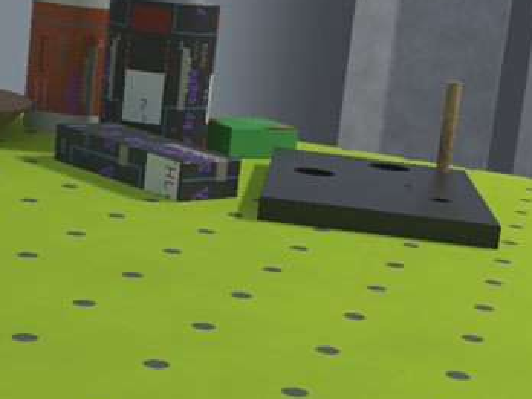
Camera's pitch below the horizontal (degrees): 12 deg
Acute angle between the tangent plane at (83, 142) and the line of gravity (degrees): 0 deg
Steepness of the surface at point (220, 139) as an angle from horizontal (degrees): 90 deg
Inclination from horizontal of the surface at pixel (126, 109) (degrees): 90 deg
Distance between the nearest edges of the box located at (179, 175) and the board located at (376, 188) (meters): 0.015 m
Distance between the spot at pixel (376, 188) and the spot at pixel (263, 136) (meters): 0.154 m
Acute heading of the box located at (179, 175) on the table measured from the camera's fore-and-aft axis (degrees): 46 deg
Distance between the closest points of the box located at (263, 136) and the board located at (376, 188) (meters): 0.021 m
